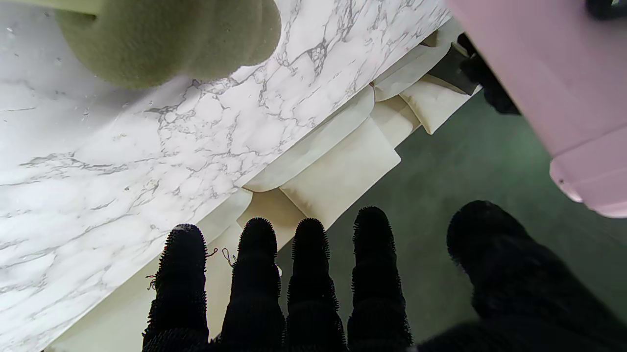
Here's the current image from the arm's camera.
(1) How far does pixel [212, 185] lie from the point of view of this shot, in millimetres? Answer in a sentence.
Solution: From the lens, pixel [212, 185] is about 356 millimetres away.
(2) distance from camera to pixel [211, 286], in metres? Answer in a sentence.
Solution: Seen from the camera, pixel [211, 286] lies at a depth of 0.515 metres.
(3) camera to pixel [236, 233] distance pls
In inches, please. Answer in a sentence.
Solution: The estimated depth of pixel [236, 233] from the camera is 22.2 inches.
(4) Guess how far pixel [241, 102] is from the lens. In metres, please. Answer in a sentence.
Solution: The camera is separated from pixel [241, 102] by 0.247 metres.
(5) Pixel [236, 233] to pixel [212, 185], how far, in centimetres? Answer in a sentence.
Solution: The actual distance between pixel [236, 233] and pixel [212, 185] is close to 23.4 centimetres.
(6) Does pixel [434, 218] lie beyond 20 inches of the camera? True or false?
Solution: true
